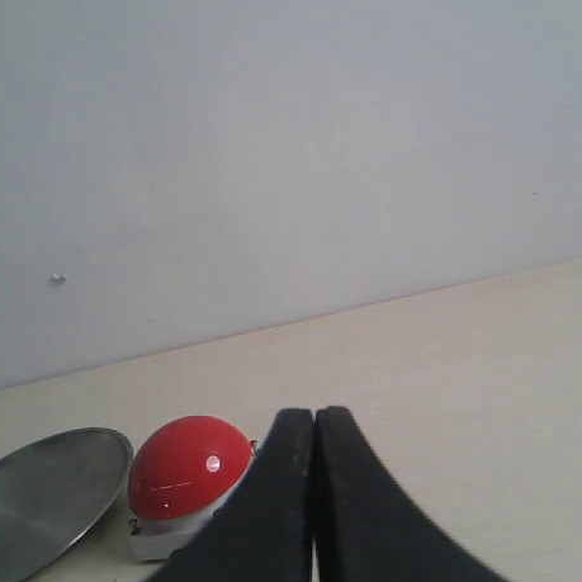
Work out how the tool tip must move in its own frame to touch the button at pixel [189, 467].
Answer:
Left 79 millimeters, down 197 millimeters, forward 257 millimeters
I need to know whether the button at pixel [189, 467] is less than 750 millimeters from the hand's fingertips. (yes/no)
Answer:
Yes
